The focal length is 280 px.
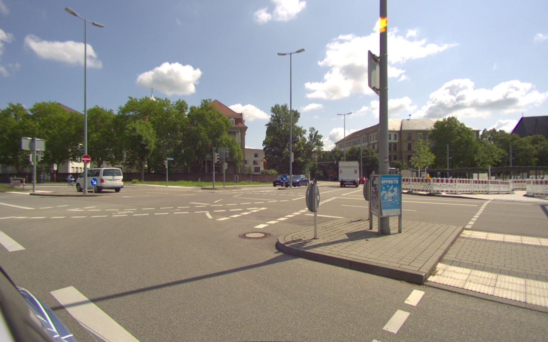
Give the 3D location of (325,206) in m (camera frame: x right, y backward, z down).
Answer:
(2.46, -12.64, 1.57)

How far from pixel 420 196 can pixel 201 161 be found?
51.8m

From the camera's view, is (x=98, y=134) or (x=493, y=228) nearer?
(x=493, y=228)

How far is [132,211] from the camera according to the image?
1182 cm

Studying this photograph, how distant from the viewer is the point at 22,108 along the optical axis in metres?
70.4

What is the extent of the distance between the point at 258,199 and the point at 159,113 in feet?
173

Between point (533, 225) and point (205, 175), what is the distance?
62.7 m

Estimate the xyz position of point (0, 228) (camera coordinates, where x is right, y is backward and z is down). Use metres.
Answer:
(-7.96, -8.41, 1.68)

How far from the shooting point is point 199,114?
6996 centimetres

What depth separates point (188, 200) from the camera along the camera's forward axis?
1680cm

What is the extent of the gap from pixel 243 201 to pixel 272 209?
12.4 feet

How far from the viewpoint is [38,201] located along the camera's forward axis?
59.1ft

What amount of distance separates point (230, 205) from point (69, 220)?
20.3 ft

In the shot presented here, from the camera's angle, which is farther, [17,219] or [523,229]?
[17,219]

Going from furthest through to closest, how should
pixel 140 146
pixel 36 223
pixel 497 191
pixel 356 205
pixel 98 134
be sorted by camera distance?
pixel 98 134
pixel 140 146
pixel 497 191
pixel 356 205
pixel 36 223

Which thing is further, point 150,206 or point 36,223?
point 150,206

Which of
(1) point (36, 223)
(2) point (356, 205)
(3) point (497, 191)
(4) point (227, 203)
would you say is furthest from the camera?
(3) point (497, 191)

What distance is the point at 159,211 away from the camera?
11688mm

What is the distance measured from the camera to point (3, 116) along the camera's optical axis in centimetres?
6865

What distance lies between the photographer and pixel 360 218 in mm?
8497

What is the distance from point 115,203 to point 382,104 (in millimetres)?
14342

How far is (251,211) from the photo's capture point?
1141 centimetres

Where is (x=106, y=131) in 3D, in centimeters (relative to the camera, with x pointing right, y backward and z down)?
(-3613, -6285, -835)
